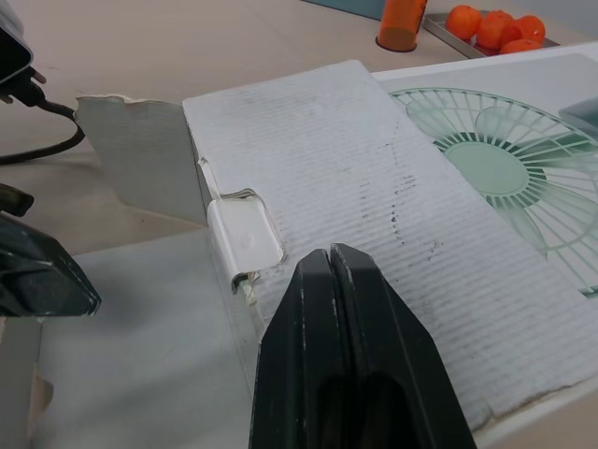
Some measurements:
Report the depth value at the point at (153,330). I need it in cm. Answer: approx. 16.6 centimetres
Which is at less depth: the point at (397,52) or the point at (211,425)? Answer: the point at (211,425)
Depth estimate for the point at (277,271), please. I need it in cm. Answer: approx. 9.9 centimetres
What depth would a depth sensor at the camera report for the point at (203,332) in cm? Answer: approx. 16.7 centimetres
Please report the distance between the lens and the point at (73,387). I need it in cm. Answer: approx. 14.7 centimetres
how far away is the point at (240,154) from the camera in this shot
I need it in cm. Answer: approx. 12.8 centimetres
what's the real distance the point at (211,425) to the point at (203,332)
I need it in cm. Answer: approx. 3.9 centimetres
